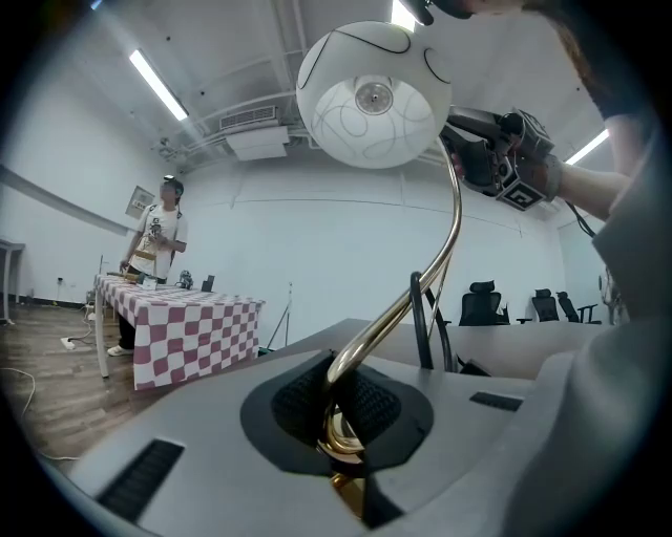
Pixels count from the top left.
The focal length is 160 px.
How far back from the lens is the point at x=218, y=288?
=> approximately 1.91 m
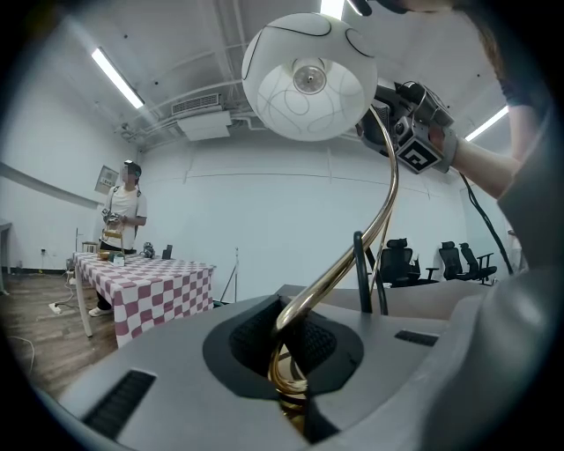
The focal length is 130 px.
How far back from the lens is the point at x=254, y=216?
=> approximately 1.90 m
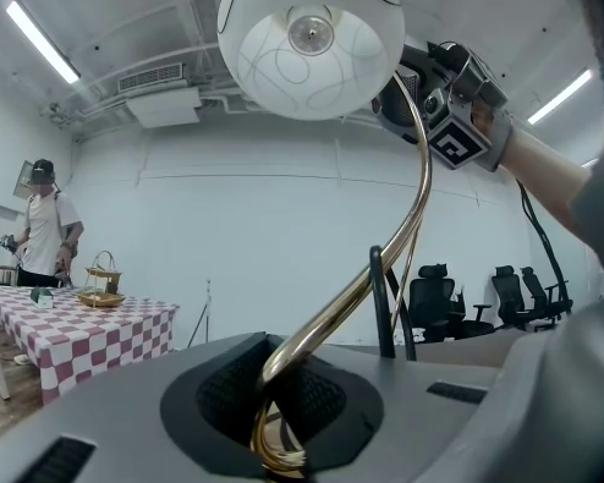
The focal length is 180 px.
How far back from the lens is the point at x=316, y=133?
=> approximately 2.12 m
